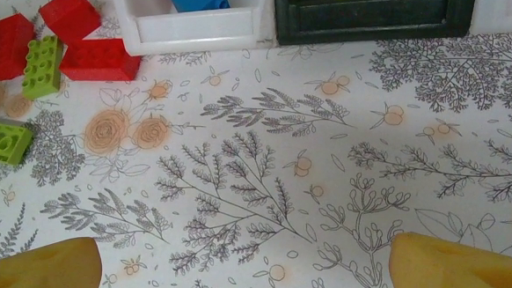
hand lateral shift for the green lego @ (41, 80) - 17.7 cm to the left
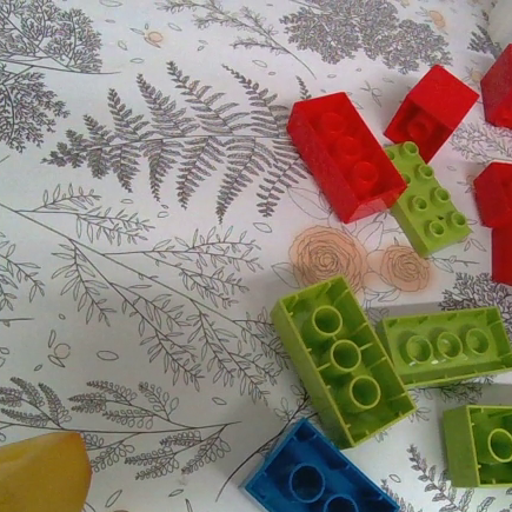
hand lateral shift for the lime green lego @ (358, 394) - 1.9 cm to the right
